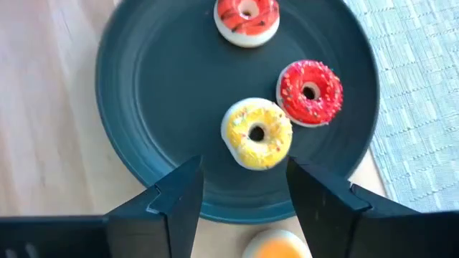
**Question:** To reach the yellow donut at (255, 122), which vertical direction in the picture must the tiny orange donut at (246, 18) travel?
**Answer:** Down

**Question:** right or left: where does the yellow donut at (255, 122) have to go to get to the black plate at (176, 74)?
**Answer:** Left

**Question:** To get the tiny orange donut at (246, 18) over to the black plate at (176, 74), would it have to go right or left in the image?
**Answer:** Left

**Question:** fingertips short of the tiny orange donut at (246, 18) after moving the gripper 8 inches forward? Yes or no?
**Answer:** No

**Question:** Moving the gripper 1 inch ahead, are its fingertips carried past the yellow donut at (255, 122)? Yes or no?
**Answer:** No

